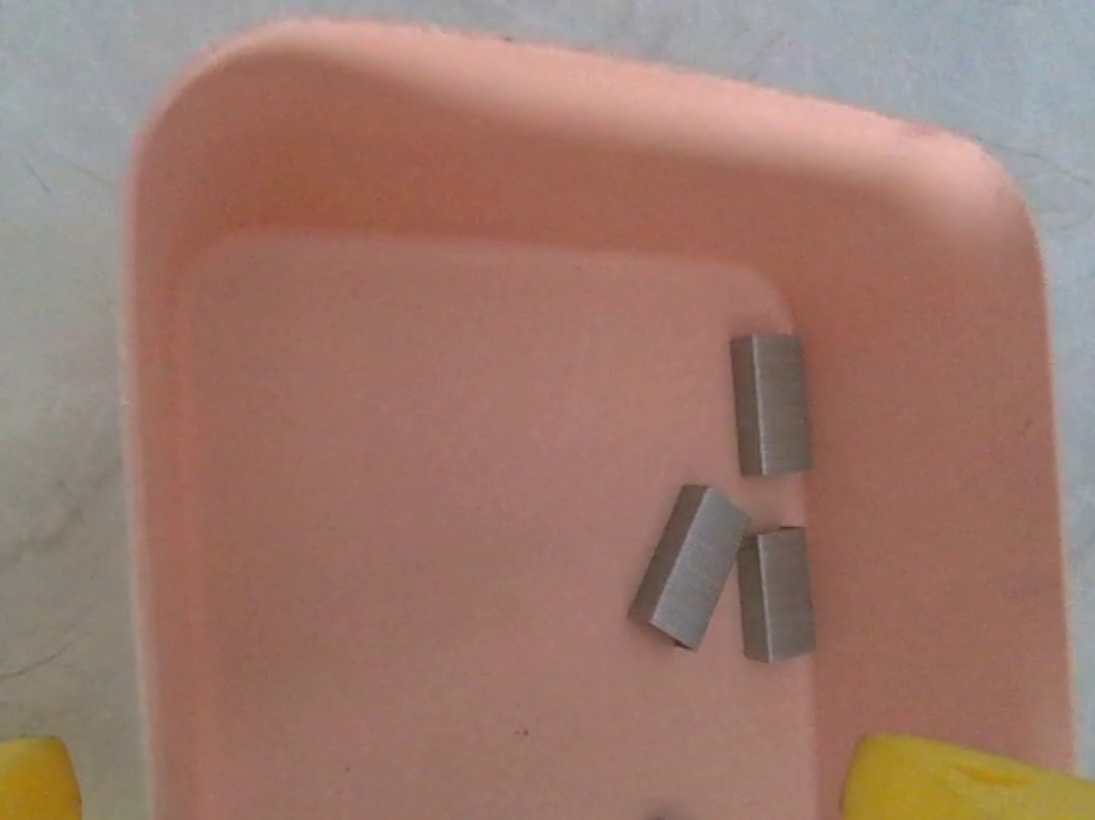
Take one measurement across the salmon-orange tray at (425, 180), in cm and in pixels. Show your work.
Actual span ≈ 13.6 cm
Edges: (136, 488), (1058, 488)
Span in the image = 1058 - 136 = 922 px
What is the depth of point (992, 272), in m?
0.120
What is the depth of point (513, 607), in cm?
12.8
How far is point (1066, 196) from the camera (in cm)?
19.6
